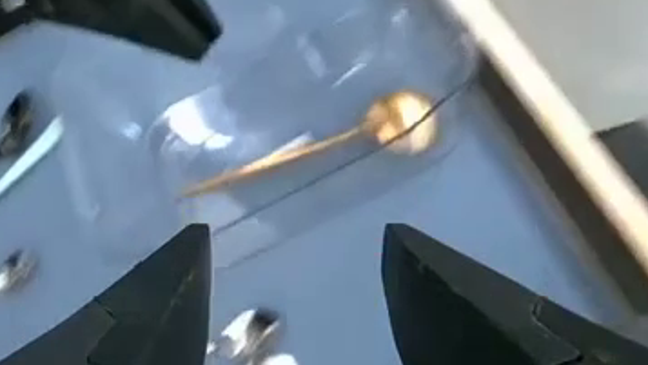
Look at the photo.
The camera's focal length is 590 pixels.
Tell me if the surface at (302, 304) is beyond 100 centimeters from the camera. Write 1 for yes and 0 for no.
0

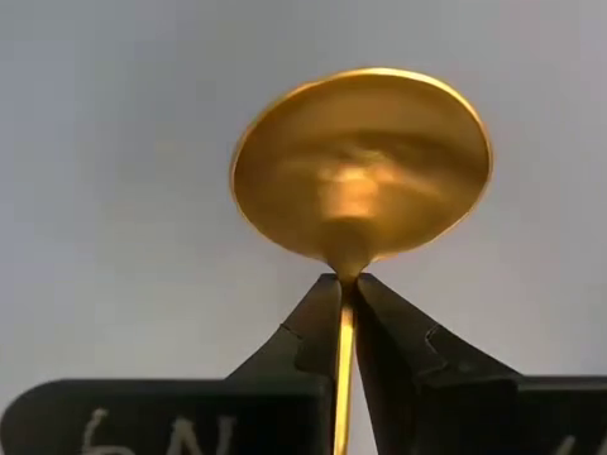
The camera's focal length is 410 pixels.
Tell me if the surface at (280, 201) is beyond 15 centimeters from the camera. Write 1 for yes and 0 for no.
0

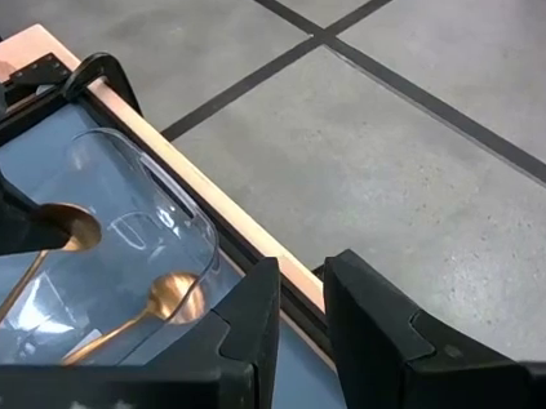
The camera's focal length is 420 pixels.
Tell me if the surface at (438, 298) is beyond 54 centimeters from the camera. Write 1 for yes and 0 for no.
1

